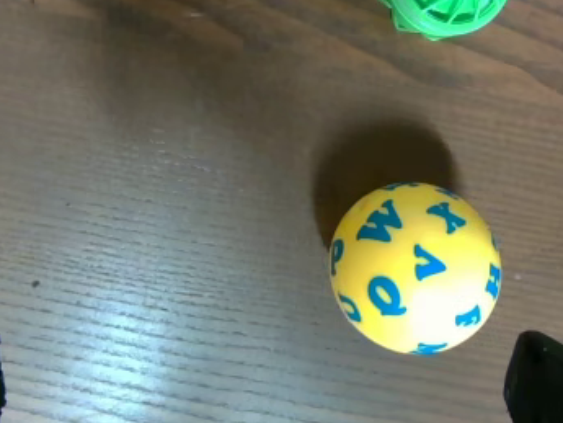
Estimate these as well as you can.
**Question:** If the yellow ball were slid straight up to the top edge of the photo, would it still be in the right half?
[A] yes
[B] no
**Answer:** [A] yes

**Question:** Which half of the frame is the better place to drop a tool that must not touch the yellow ball, left or right?
[A] left
[B] right
**Answer:** [A] left

